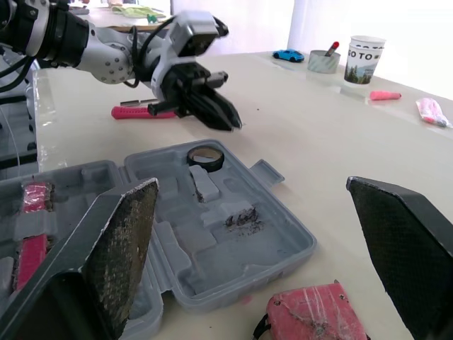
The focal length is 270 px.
From the image, the width of the black tape roll is estimated at 4.2 cm.
